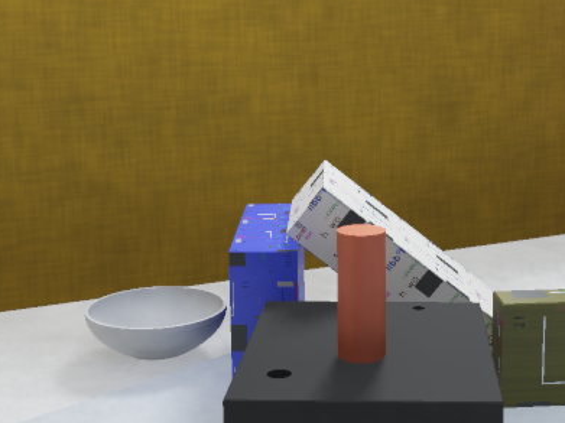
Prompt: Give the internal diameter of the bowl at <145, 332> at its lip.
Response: 0.085 meters

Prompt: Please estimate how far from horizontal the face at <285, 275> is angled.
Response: 90 deg

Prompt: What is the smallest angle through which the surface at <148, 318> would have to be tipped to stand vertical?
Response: 47 deg

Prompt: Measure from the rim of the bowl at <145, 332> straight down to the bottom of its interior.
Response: 0.023 meters

